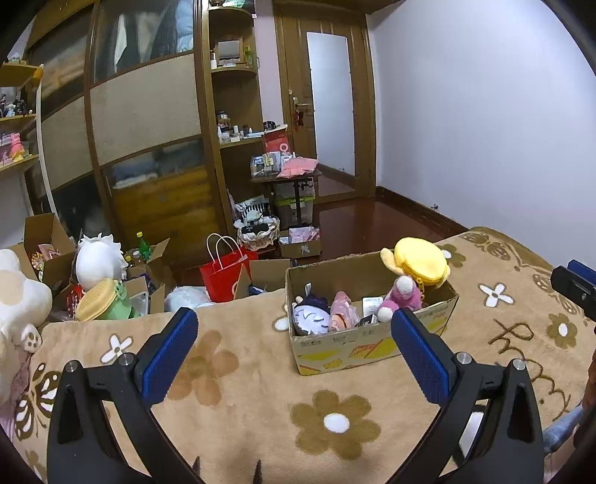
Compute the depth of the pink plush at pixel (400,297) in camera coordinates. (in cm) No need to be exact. around 25 cm
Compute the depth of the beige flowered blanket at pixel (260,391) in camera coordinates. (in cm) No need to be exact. around 29 cm
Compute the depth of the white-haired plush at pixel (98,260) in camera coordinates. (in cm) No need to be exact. around 61 cm
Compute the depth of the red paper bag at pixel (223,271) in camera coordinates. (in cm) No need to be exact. around 84 cm
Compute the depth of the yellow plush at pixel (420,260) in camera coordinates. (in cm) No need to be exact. around 27 cm
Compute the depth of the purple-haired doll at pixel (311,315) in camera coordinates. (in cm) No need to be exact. around 31 cm
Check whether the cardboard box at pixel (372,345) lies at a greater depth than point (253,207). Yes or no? no
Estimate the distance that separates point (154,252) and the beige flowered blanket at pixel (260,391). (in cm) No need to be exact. around 89 cm
